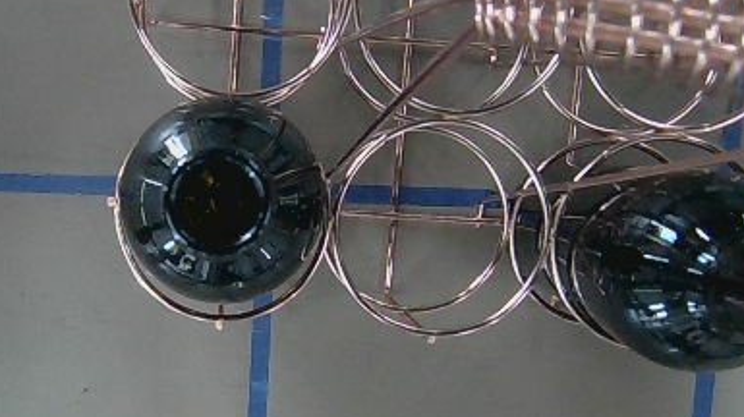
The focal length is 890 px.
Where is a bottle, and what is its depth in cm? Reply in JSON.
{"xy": [692, 265], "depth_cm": 29.0}
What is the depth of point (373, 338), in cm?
47.4
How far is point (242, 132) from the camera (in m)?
0.30
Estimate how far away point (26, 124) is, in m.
0.46
